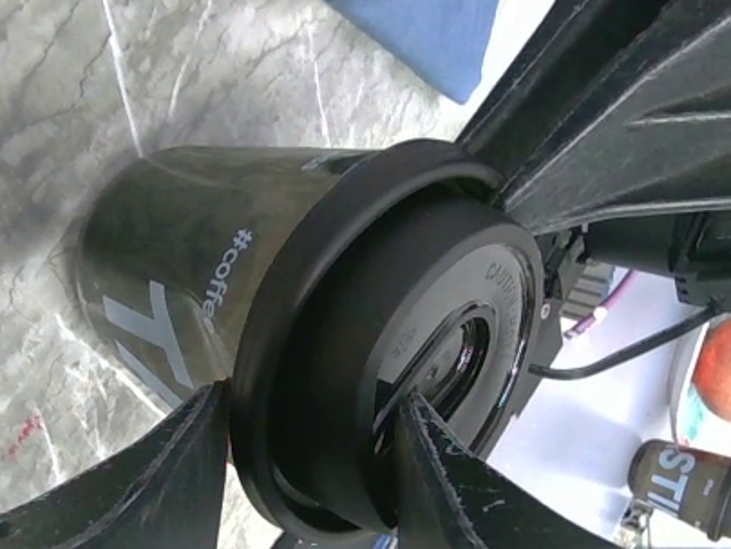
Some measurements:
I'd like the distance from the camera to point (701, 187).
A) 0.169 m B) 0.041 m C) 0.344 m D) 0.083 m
A
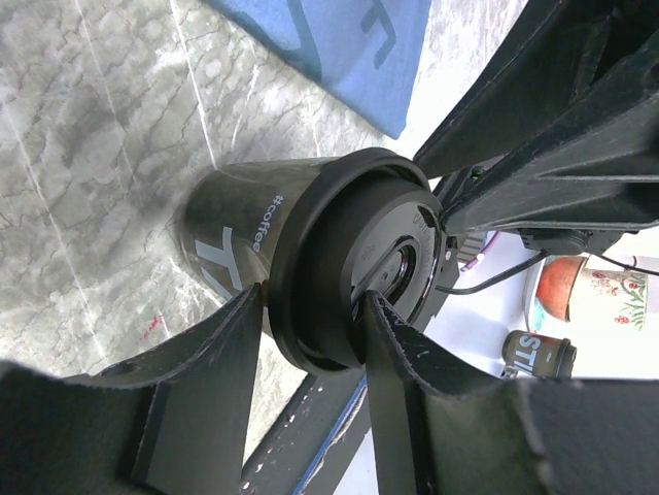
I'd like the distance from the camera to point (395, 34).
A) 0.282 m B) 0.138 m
A
